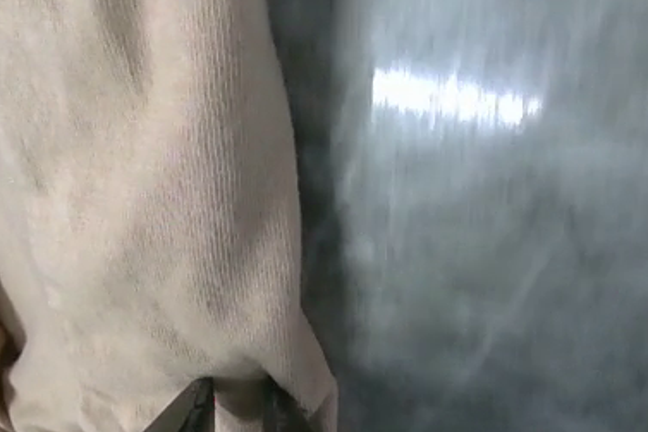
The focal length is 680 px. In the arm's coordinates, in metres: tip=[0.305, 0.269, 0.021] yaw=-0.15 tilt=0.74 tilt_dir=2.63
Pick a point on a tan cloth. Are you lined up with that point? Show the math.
Tan cloth: pixel (31, 90)
Going straight down, the gripper lands at: (237, 395)
Error right in the image ≈ -0.053 m
Error up in the image ≈ 0.058 m
Image right, in the arm's axes = (cos(yaw), sin(yaw)) = (cos(-0.15), sin(-0.15)) = (0.989, -0.149)
Image up, in the arm's axes = (-sin(yaw), cos(yaw)) = (0.149, 0.989)
Move = error right · image right + error up · image up = -0.053 · (0.989, -0.149) + 0.058 · (0.149, 0.989) = (-0.044, 0.065) m
Target = tip + move = (0.305, 0.269) + (-0.044, 0.065) = (0.261, 0.334) m
Distance to move = √((-0.044)² + 0.065²) = 0.078 m
Lined up (within 0.02 m)? 0.078 ≥ 0.02, so no
